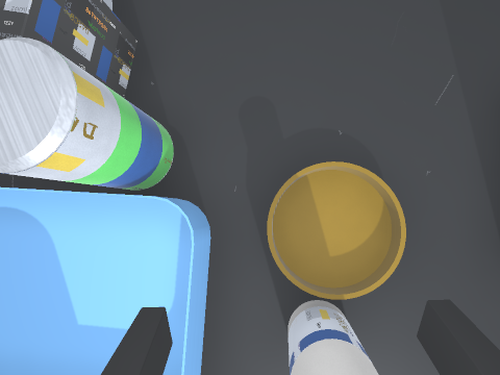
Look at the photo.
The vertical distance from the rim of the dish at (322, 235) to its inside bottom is 0.7in.
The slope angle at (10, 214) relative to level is 0°.
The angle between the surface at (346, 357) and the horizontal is 63°.
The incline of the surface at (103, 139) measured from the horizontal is 90°.
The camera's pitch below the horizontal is 82°.
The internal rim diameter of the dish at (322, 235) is 3.8in.
